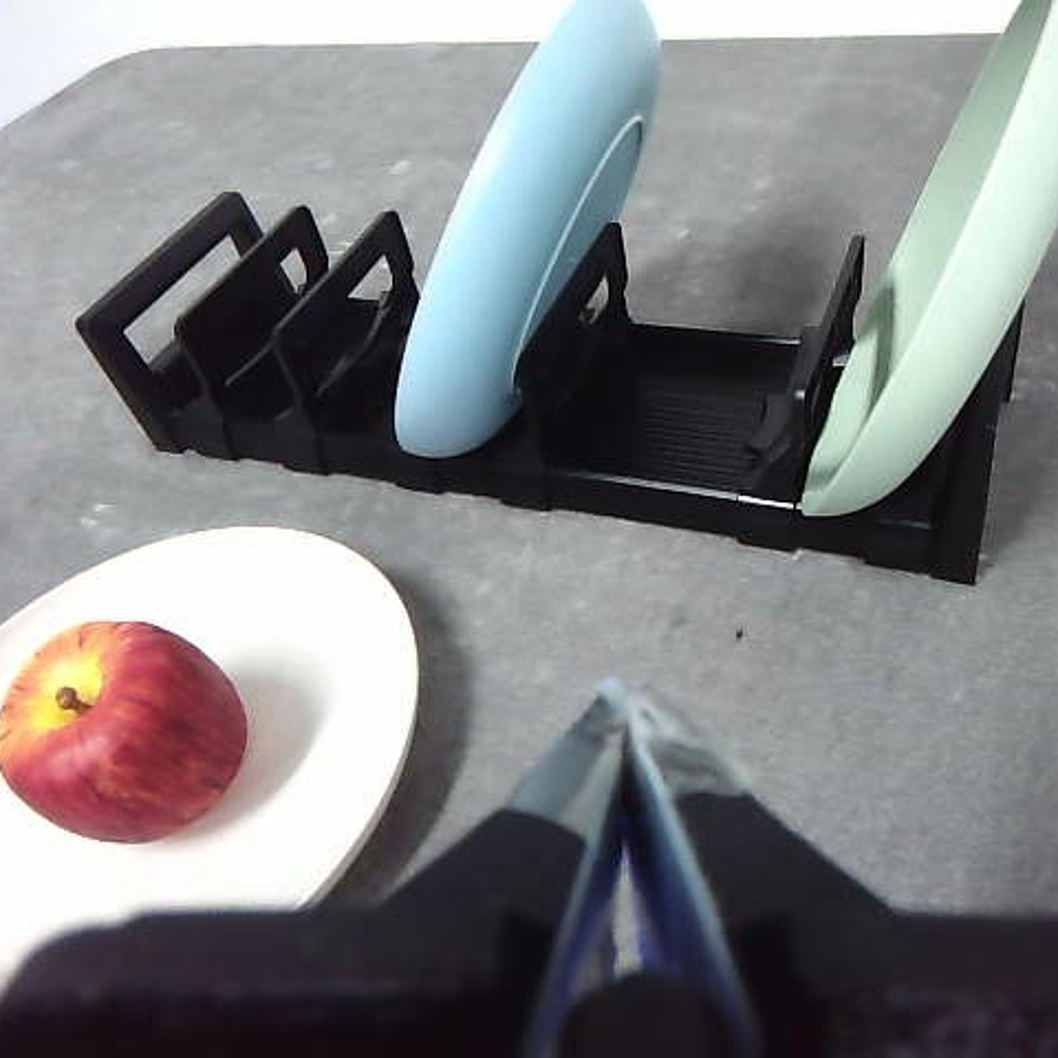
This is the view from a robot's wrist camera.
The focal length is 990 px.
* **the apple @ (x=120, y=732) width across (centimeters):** 7.7
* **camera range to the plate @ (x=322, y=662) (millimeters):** 383
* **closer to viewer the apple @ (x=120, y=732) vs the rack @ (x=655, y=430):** apple
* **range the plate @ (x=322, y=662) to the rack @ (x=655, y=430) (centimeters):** 17.4
